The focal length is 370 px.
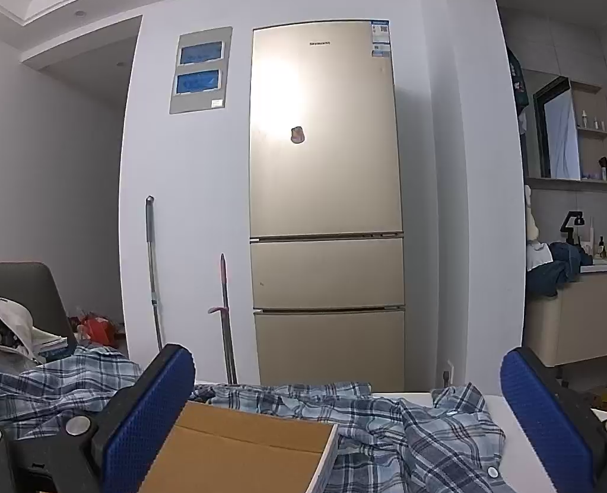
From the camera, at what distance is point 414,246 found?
168.1 centimetres

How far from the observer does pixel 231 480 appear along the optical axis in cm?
30.0

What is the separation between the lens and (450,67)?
129.3 cm

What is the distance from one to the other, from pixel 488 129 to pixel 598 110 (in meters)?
1.066

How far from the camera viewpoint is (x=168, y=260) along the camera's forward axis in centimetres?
182.5

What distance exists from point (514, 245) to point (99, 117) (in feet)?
12.145

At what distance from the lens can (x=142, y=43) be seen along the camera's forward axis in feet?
6.018

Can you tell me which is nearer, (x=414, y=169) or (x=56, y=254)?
(x=414, y=169)

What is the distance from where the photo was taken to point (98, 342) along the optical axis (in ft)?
8.789

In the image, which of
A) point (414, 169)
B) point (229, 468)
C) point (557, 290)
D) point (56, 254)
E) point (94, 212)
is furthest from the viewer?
point (94, 212)

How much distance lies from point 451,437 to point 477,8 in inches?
62.96

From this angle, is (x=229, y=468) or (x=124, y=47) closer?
(x=229, y=468)

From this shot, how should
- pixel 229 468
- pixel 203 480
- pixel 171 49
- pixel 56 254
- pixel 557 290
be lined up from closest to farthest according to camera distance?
pixel 203 480 → pixel 229 468 → pixel 557 290 → pixel 171 49 → pixel 56 254

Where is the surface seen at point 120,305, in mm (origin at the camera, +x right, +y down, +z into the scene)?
(-1918, 612, 3436)

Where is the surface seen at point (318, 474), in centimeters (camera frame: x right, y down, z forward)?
(0.7, 18.8, 25.9)

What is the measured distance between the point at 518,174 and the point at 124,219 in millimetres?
1935

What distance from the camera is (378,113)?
1178mm

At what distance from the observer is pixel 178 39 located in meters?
1.801

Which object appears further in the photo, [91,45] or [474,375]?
[91,45]

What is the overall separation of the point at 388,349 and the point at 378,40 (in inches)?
43.94

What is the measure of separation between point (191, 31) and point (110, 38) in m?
0.857

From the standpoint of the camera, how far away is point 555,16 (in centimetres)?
150.1

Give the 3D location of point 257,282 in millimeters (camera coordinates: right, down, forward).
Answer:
(-159, 124, 1253)
